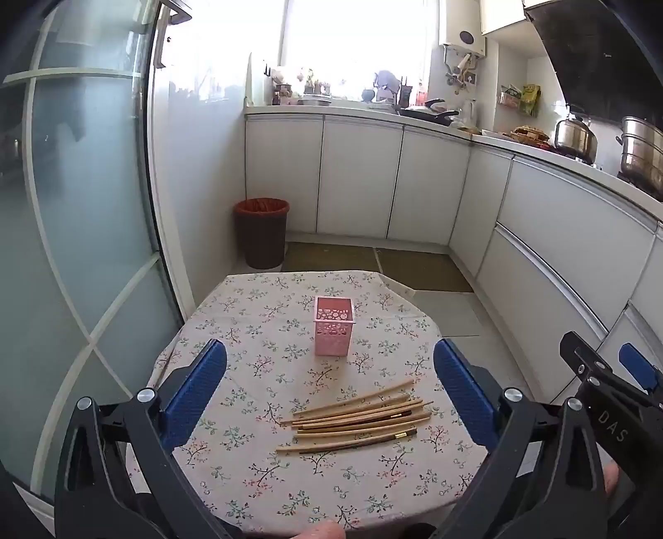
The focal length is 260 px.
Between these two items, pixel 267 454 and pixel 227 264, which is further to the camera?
pixel 227 264

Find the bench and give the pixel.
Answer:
[232,489]

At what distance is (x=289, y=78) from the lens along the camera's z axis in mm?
1402

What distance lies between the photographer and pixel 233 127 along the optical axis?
3.179 feet

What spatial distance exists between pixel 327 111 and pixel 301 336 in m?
1.053

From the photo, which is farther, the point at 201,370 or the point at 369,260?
the point at 369,260

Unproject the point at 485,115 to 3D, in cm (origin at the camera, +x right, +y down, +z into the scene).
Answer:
(106.4, -107.5, 128.5)

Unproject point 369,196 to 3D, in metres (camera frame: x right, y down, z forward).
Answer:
(0.203, -0.396, 1.310)

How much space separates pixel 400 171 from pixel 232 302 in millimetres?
1053

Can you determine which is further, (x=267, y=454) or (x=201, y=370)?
(x=267, y=454)

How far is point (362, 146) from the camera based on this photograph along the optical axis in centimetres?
116.6

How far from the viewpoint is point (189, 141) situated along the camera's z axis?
2.128 ft

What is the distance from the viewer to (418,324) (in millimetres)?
604

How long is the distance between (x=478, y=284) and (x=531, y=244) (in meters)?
0.434

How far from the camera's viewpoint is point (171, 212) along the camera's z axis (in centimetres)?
46.2

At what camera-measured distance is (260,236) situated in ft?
3.724

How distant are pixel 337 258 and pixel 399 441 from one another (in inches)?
42.83

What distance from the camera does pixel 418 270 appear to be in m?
1.338
